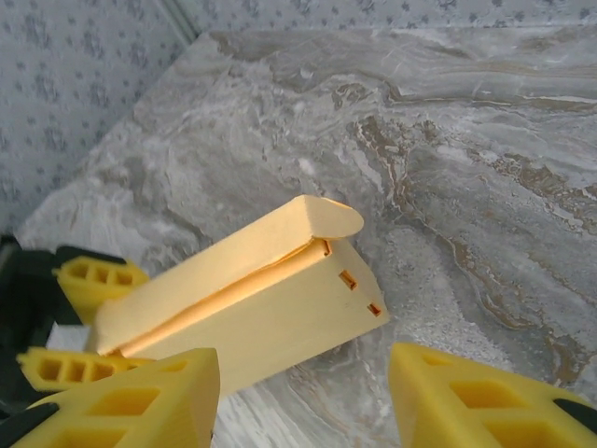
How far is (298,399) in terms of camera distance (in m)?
0.28

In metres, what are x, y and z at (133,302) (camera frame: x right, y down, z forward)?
(-0.095, 0.045, 0.207)

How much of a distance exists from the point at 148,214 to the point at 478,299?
15.81 inches

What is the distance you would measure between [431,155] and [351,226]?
0.22 m

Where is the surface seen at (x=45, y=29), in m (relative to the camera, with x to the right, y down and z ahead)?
(-0.420, -0.322, 0.596)

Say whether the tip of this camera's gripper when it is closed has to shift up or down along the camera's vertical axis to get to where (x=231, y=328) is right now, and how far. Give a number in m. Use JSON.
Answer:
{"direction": "down", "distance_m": 0.020}

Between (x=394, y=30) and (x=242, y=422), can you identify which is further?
(x=394, y=30)

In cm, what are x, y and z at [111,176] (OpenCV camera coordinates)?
(-29.6, -7.5, 56.9)

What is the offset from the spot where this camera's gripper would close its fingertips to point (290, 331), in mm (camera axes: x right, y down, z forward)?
(-6, 26, 116)

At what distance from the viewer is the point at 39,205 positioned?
2.174 feet

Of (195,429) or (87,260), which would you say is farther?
(87,260)

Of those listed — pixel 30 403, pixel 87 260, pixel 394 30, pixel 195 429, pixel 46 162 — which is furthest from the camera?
pixel 46 162

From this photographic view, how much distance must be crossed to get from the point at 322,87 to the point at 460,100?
0.602ft

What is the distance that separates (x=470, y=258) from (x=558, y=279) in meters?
0.06

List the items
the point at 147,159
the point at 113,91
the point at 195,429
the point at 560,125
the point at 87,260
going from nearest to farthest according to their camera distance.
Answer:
the point at 195,429
the point at 87,260
the point at 560,125
the point at 147,159
the point at 113,91

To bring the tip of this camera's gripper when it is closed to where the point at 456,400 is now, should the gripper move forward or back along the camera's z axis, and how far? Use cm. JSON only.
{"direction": "back", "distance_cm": 2.9}

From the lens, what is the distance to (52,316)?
0.22 m

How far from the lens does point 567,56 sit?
1.203 ft

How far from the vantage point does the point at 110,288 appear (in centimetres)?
21.4

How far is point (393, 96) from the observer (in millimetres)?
430

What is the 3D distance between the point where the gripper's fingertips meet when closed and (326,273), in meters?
0.09

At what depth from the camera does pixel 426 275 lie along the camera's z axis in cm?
30.0

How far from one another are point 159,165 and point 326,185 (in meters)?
0.28

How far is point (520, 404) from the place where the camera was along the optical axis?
0.06m

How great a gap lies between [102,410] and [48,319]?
0.647ft

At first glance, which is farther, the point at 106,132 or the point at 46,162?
the point at 106,132

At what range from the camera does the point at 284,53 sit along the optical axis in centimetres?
57.6
